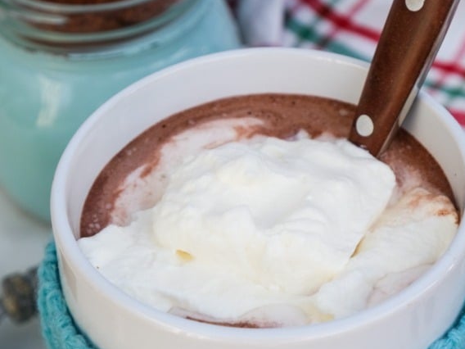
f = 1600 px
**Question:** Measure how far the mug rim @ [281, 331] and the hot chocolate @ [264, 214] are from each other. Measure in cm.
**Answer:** approximately 4.0 cm

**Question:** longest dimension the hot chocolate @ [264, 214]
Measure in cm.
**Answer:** approximately 8.3 cm

